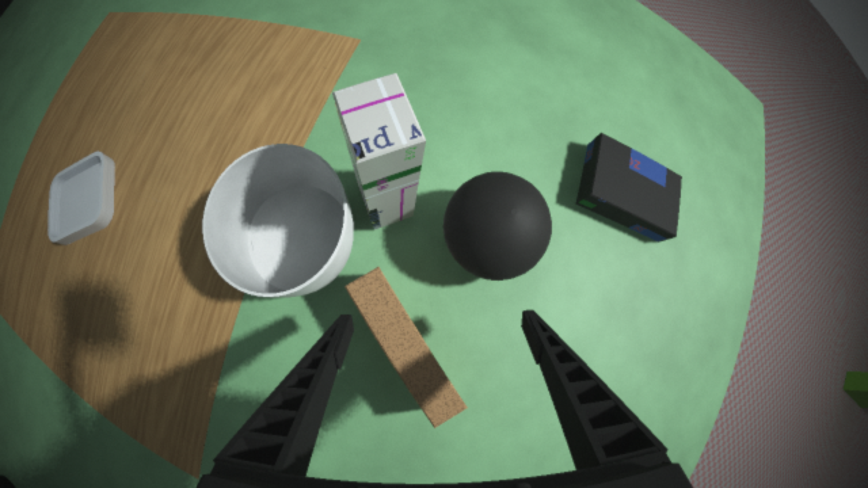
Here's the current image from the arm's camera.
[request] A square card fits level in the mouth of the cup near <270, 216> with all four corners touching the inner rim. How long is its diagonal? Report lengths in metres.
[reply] 0.068
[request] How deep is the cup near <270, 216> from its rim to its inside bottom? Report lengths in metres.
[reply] 0.047
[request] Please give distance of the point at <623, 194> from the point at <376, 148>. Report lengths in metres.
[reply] 0.167
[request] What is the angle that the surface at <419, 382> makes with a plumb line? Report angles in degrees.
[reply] 90
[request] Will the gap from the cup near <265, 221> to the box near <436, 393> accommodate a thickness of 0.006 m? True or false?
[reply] True
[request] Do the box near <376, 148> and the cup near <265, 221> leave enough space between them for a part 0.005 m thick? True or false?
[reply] True
